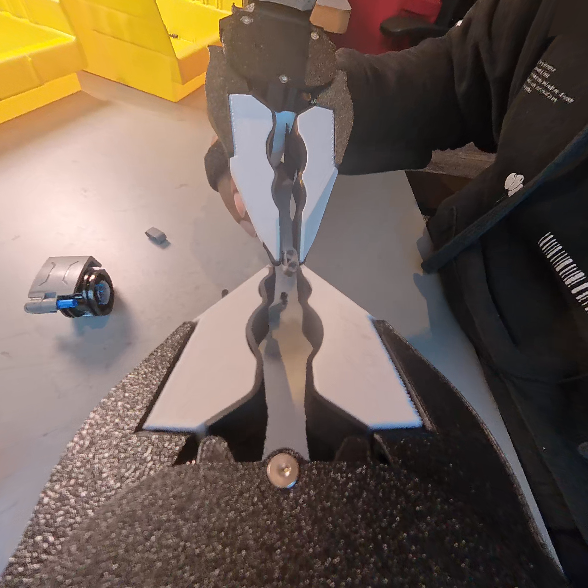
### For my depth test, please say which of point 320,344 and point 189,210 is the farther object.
Point 189,210.

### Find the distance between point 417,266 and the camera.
260 mm.

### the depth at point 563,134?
173 mm.

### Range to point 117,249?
217 mm.

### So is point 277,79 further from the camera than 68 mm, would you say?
Yes.

